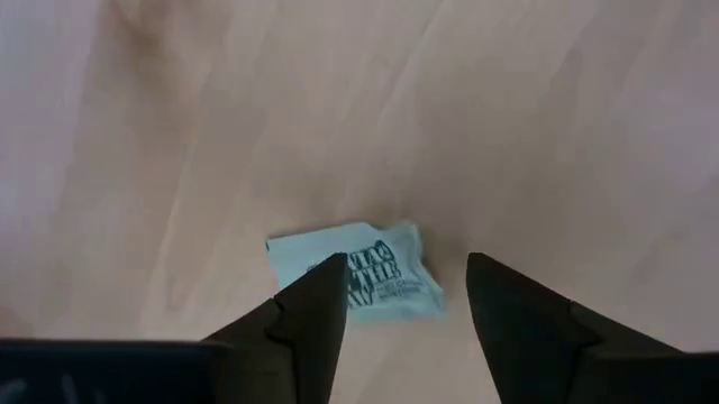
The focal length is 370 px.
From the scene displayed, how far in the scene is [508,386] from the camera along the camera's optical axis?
8.0 centimetres

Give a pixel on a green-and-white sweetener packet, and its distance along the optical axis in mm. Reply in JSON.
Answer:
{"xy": [376, 282], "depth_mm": 122}

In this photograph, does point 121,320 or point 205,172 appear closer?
point 205,172

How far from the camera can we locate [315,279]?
0.084m

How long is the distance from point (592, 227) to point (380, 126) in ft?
0.231

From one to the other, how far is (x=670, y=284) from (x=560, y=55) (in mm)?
75

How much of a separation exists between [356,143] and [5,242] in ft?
0.533

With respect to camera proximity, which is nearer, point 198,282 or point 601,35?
point 601,35

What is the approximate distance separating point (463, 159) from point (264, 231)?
0.072m

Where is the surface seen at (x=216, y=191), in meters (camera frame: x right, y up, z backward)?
(-0.053, 0.005, -0.130)

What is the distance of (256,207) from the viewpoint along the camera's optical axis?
12.8cm

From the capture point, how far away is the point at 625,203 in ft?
0.342

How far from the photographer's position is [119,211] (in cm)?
14.1

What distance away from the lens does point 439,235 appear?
0.385 ft

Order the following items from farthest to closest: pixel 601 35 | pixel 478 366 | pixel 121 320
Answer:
1. pixel 121 320
2. pixel 478 366
3. pixel 601 35

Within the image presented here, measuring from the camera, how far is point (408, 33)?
10.6 cm

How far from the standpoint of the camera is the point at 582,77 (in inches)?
3.93

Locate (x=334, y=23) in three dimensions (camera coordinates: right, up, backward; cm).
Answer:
(-0.9, 5.6, -11.0)
